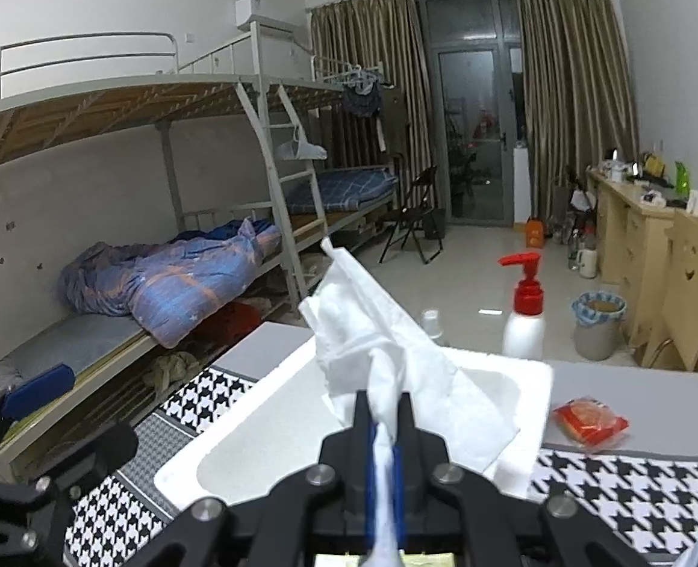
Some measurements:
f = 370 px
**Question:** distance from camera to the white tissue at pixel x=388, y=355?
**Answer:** about 13.5cm

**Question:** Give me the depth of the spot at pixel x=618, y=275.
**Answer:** about 206.4cm

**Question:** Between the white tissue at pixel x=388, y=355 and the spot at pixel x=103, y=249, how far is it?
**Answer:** about 222.8cm

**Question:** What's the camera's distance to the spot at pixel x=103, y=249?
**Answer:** about 180.5cm

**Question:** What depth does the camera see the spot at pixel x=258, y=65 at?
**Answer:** about 179.3cm

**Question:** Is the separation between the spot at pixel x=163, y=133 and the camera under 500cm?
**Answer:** yes

